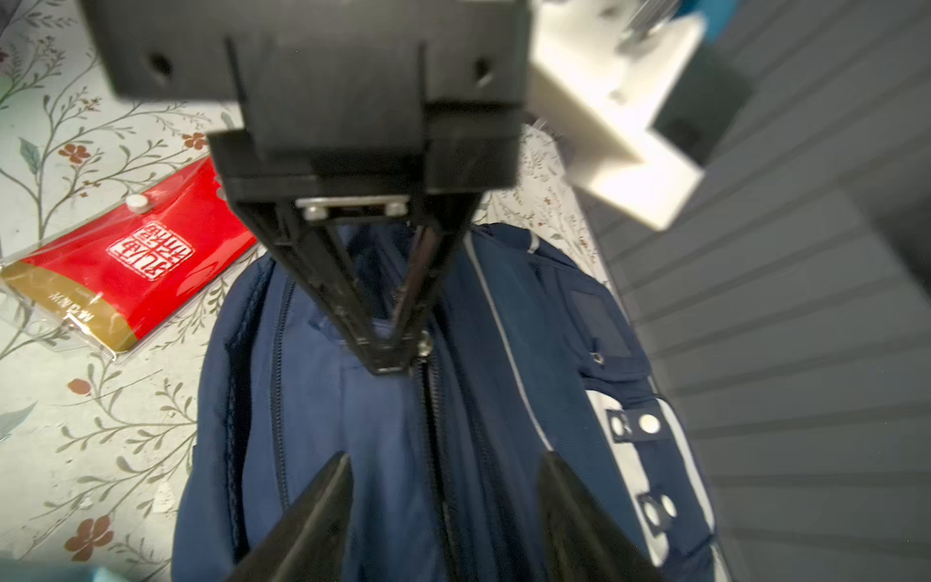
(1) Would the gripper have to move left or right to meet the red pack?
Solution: Going by the photo, left.
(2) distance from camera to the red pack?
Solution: About 8.6 inches.
